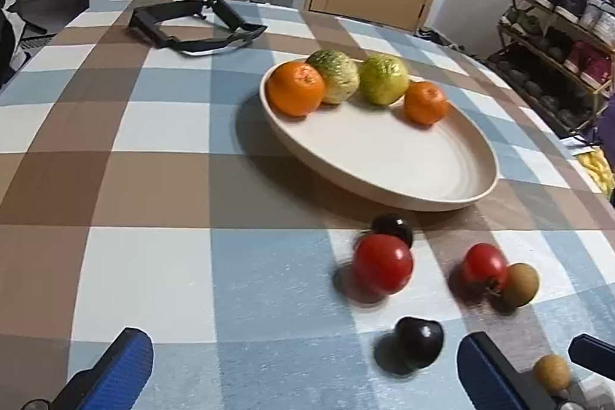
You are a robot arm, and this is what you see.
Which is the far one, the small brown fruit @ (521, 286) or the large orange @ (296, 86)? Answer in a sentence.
Between the large orange @ (296, 86) and the small brown fruit @ (521, 286), the one that lies farther from the camera is the large orange.
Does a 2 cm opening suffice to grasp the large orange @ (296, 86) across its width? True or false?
False
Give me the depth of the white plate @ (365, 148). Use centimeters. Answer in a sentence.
Relative to the camera, the white plate @ (365, 148) sits at a depth of 27.0 cm.
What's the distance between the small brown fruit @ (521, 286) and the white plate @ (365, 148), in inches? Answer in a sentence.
The direct distance between the small brown fruit @ (521, 286) and the white plate @ (365, 148) works out to 5.9 in.
